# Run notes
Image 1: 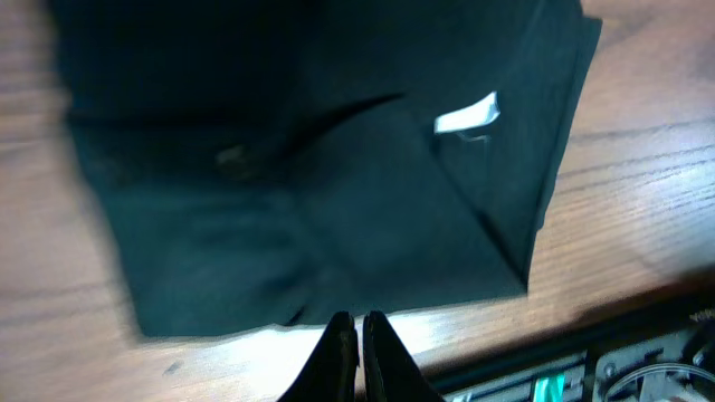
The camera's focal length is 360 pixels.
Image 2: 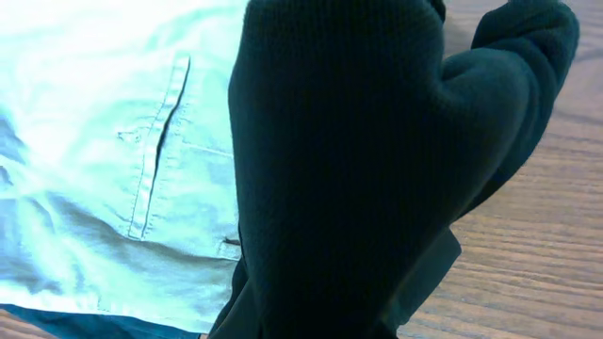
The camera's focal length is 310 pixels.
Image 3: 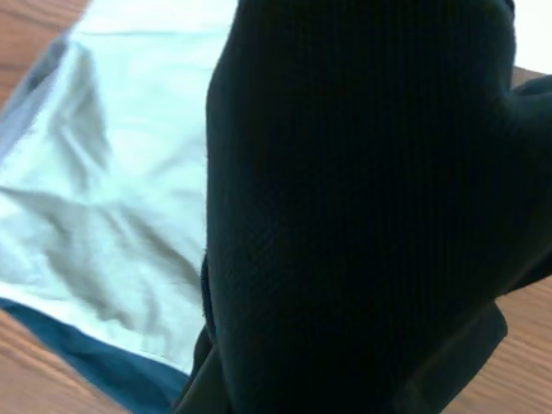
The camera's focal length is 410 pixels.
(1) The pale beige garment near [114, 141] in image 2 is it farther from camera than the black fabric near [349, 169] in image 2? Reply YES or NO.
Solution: YES
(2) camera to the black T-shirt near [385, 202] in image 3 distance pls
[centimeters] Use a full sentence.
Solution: The camera sees the black T-shirt near [385, 202] in image 3 at a depth of 5.6 cm.
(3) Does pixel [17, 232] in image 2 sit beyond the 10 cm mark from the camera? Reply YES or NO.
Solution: YES
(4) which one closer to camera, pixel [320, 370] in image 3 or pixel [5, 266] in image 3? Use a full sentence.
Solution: Checking pixel [320, 370] in image 3 against pixel [5, 266] in image 3, the one with less depth is pixel [320, 370] in image 3.
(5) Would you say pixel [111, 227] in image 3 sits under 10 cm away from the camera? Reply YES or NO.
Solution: NO
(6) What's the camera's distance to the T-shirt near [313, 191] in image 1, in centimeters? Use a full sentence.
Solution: Measured from the camera, the T-shirt near [313, 191] in image 1 is 18.7 cm away.
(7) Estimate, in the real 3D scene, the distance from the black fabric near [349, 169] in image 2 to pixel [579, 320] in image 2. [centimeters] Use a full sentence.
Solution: The estimated distance from pixel [579, 320] in image 2 to the black fabric near [349, 169] in image 2 is 25.8 cm.
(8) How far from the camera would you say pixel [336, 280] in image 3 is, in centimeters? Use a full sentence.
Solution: Relative to the camera, pixel [336, 280] in image 3 sits at a depth of 5.7 cm.
